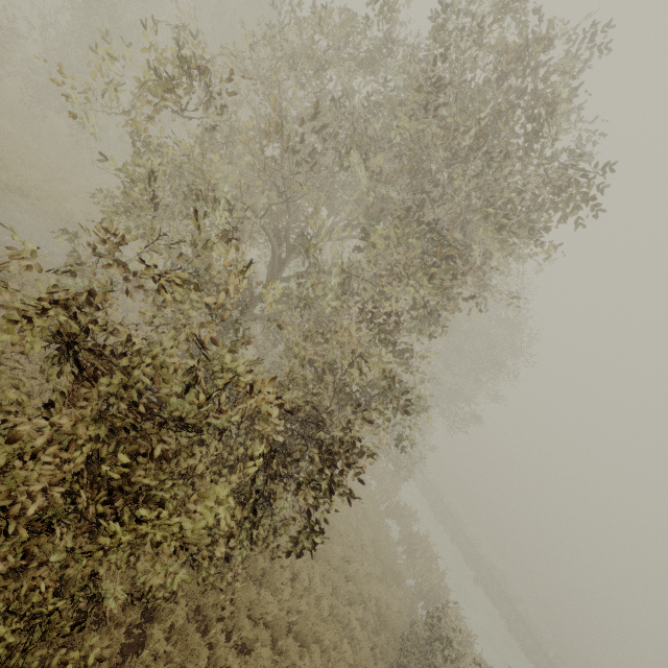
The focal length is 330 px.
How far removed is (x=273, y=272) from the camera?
8852mm

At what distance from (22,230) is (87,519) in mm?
11838

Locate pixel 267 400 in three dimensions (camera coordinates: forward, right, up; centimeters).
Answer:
(369, -73, -73)

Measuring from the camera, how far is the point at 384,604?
13.1 meters

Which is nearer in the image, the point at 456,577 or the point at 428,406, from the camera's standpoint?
the point at 428,406

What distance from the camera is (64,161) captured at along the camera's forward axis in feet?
49.8

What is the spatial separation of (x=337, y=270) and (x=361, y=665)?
1159cm

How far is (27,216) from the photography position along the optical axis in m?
11.4

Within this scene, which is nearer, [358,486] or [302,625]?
[302,625]

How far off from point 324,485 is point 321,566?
967 cm

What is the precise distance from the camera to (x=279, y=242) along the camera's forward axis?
8.63 m

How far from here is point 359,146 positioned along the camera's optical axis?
19.4ft

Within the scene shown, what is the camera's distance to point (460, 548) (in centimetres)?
3484

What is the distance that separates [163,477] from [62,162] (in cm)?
1801

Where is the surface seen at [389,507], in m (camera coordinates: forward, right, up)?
(20.64, 3.45, -10.74)

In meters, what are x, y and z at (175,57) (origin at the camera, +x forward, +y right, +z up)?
(4.68, -2.21, 3.86)

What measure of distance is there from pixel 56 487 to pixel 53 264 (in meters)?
11.3

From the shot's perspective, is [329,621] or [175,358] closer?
[175,358]

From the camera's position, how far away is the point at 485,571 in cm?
3475

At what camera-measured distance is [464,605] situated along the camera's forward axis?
25297 millimetres

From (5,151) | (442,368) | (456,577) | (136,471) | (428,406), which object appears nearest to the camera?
(136,471)

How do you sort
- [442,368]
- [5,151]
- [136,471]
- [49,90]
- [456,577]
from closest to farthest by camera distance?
[136,471], [5,151], [49,90], [442,368], [456,577]
